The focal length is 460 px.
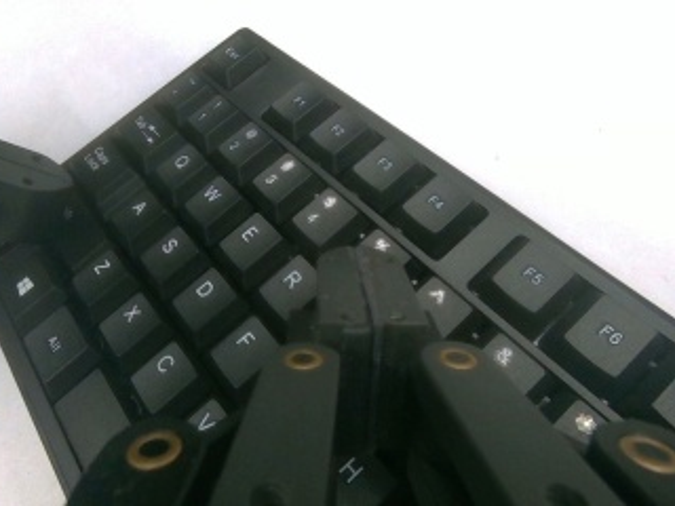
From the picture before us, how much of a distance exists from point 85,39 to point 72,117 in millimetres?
54

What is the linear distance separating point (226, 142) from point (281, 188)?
28 mm

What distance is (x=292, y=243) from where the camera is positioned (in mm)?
125

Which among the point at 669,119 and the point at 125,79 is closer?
the point at 669,119

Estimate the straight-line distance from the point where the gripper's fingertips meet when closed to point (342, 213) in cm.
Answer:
1.9

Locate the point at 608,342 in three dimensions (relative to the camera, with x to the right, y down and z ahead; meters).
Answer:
(0.056, 0.018, 0.097)

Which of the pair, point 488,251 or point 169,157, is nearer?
point 488,251

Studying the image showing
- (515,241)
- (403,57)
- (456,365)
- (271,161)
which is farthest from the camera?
(403,57)

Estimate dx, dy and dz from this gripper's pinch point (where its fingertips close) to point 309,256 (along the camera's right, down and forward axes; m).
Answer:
(-0.011, -0.006, 0.009)

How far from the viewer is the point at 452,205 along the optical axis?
117 mm

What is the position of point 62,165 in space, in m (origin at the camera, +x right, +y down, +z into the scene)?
(-0.095, -0.030, 0.153)

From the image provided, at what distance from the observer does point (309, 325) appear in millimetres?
80

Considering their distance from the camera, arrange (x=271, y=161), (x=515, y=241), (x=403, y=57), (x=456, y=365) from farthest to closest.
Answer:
1. (x=403, y=57)
2. (x=271, y=161)
3. (x=515, y=241)
4. (x=456, y=365)

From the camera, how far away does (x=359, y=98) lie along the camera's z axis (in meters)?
0.172

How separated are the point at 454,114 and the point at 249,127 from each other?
2.80 inches

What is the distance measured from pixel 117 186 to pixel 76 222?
1.6 cm

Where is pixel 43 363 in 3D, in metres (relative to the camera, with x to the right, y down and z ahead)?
(-0.079, 0.030, 0.118)

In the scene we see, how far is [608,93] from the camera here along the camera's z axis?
15.6 centimetres

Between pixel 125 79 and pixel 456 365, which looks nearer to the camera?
pixel 456 365

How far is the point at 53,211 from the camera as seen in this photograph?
13.3 centimetres

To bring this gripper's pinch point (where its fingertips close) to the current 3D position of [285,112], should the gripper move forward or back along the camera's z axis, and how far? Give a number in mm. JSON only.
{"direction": "forward", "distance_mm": 30}

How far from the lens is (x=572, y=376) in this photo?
99mm

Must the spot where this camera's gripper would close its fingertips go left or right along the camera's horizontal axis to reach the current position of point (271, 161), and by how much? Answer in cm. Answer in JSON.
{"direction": "left", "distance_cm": 2.3}

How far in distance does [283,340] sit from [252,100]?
0.281ft

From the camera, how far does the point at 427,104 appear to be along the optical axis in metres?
0.165

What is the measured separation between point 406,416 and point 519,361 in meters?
0.035

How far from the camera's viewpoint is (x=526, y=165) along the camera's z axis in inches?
5.80
